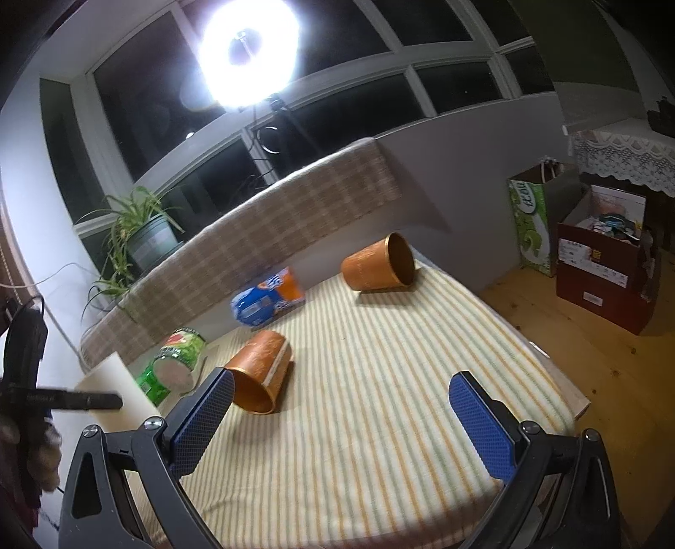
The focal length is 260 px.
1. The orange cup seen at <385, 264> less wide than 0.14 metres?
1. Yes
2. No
1. Yes
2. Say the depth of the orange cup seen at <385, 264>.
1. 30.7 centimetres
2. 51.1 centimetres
1. 30.7 centimetres
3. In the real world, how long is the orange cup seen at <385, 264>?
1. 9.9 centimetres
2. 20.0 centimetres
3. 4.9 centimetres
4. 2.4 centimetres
1. 9.9 centimetres
